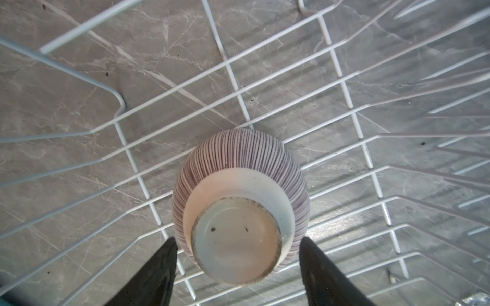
Which way must the camera pan, left or right, for the dish rack located at (400, 276) to leave the frame without ever passing the middle?
Answer:
Left
When the dish rack located at (400, 276) is dragged toward the photo's centre, which side of it trails, left or right?
Answer:
Right
